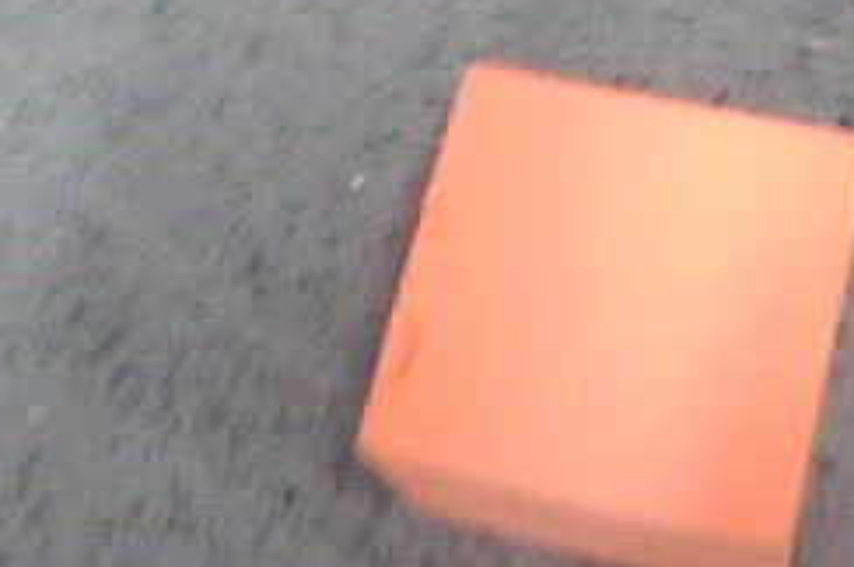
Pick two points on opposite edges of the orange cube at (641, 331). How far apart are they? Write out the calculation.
True size ≈ 6.1 cm
Endpoints: (402, 280), (826, 371)
Apparent size = √((826 - 402)² + (371 - 280)²) = 434 px
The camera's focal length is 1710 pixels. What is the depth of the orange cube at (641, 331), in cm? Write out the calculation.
Depth = focal length · true size / apparent size = 1710 · 6.1 / 434 = 24.0 cm
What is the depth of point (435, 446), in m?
0.241
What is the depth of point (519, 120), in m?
0.256
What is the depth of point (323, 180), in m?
0.324
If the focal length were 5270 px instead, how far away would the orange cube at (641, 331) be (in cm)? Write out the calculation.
Depth = focal length · true size / apparent size = 5270 · 6.1 / 434 = 74.1 cm
